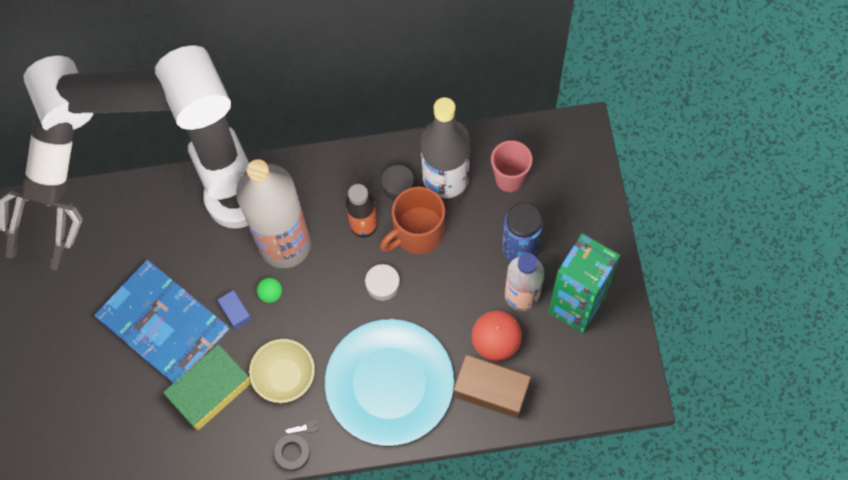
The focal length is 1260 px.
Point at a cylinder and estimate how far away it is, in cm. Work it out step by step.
Pixel: (382, 282)
Opposite edges: (382, 265), (382, 299)
Size in pixels = 299 - 265 = 34 px
Actual size ≈ 5.7 cm
Depth = focal length × actual size / size in pixels = 1260 × 5.7 / 34 = 211.2 cm
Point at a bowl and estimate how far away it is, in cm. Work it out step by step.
Pixel: (281, 370)
Opposite edges: (250, 370), (313, 370)
Size in pixels = 313 - 250 = 63 px
Actual size ≈ 10.0 cm
Depth = focal length × actual size / size in pixels = 1260 × 10.0 / 63 = 200.0 cm
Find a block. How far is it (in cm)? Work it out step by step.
Pixel: (234, 309)
Opposite edges: (225, 295), (243, 324)
Size in pixels = √((243 - 225)² + (324 - 295)²) = 34 px
Actual size ≈ 5.9 cm
Depth = focal length × actual size / size in pixels = 1260 × 5.9 / 34 = 218.6 cm
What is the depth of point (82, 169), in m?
2.79
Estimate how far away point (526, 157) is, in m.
2.10
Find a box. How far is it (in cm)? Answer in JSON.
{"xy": [583, 282], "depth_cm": 186.3}
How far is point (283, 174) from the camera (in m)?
1.89
